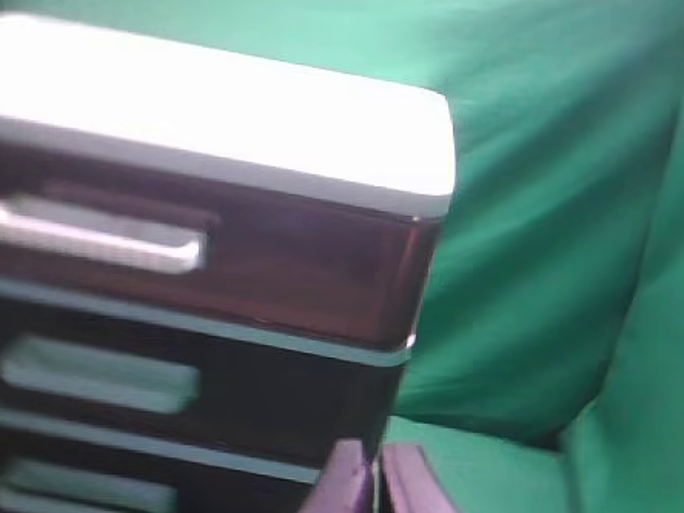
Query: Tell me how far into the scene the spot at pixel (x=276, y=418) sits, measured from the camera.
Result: Estimated at 43.2 cm.
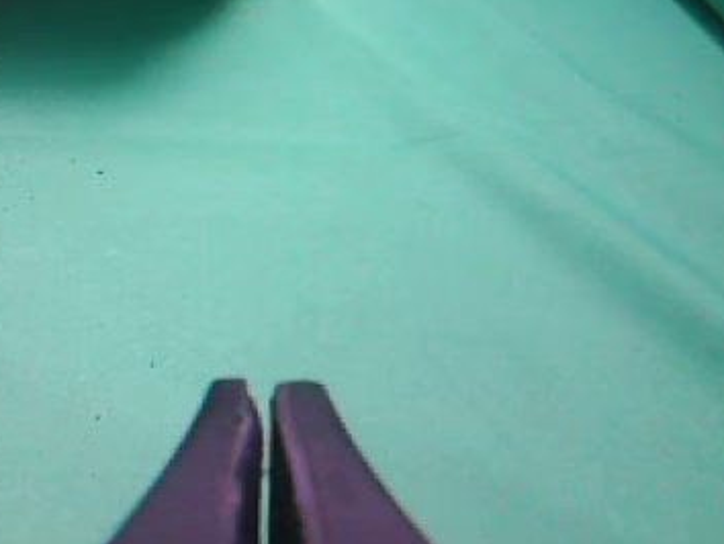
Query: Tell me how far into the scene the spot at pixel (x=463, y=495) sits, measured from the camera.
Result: Estimated at 27.6 cm.
